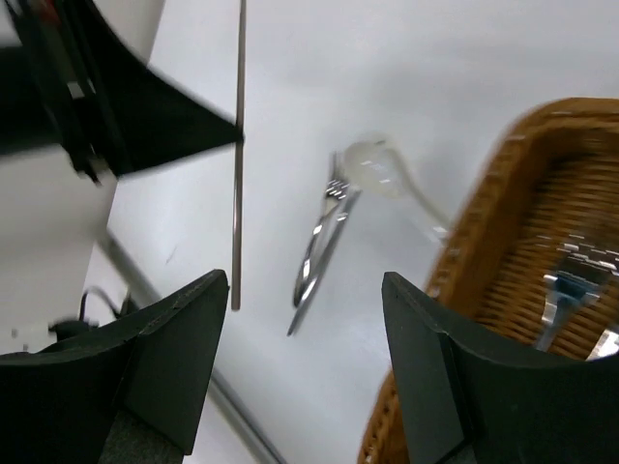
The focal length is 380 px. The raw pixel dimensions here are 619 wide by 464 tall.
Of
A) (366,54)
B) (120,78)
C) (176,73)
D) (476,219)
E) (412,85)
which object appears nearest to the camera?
(120,78)

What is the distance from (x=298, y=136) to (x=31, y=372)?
0.39m

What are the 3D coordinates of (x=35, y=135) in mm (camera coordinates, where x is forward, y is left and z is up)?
(188, 141, 47)

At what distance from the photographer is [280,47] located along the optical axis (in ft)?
1.47

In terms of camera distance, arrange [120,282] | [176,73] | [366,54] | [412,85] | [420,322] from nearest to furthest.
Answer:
1. [420,322]
2. [412,85]
3. [366,54]
4. [176,73]
5. [120,282]

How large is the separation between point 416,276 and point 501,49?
0.608 feet

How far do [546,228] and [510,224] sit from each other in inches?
0.97

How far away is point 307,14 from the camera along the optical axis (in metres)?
0.42

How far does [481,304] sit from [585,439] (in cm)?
24.2

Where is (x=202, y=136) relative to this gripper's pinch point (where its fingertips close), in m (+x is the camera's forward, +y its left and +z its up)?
(0.093, 0.068, 0.078)

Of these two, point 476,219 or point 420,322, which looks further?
point 476,219

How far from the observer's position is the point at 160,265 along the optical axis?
1.964 ft

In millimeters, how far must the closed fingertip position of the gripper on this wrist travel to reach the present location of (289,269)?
262

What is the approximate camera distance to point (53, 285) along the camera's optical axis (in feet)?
2.47

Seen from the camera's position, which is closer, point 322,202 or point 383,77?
point 383,77

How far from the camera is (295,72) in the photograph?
428 mm

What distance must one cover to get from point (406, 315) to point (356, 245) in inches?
9.78

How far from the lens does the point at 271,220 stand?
1.426 ft

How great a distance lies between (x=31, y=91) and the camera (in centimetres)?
18.0

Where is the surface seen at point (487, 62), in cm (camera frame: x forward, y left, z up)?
(28.7, -13.0, 12.7)

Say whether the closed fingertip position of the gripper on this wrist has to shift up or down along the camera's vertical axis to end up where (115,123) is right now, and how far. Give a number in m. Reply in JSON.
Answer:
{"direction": "up", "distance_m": 0.075}

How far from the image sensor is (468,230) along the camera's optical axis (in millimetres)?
228

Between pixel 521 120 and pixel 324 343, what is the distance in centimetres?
25.9

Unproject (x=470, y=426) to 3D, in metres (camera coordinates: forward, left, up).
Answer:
(0.063, -0.026, -0.033)

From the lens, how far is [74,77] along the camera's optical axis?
0.599 ft

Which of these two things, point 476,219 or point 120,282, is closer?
point 476,219

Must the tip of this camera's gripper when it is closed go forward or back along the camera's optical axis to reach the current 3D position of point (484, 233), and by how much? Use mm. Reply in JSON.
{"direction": "forward", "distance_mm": 79}
